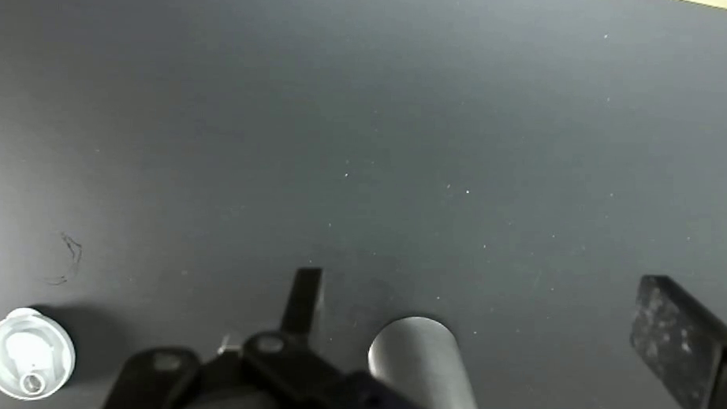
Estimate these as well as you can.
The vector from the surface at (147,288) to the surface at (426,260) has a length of 28.5 centimeters.
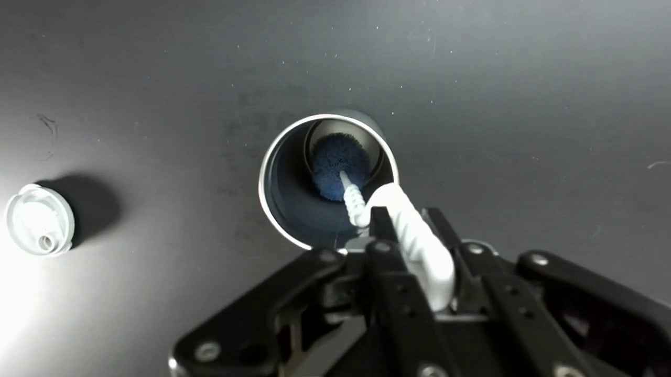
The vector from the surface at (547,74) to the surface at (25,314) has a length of 72.9 centimeters.
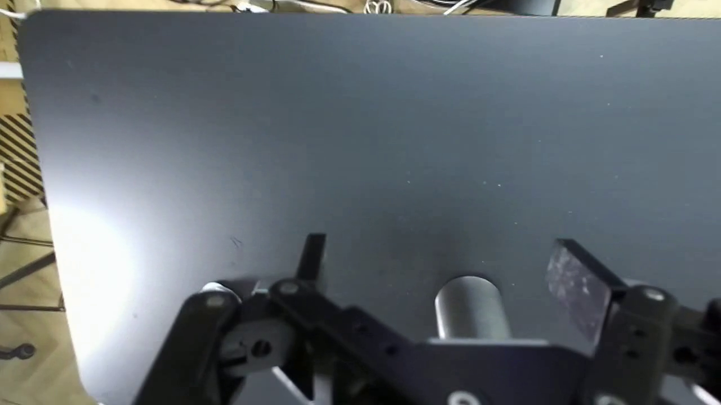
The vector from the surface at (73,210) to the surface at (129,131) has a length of 17.8 centimeters.
